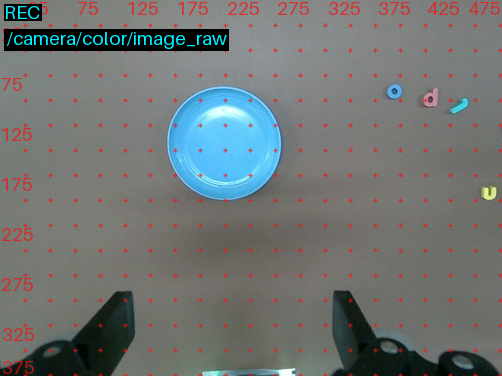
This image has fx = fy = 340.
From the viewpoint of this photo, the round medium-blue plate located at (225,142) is 602 millimetres away.
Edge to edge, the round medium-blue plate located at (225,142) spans 198 millimetres.
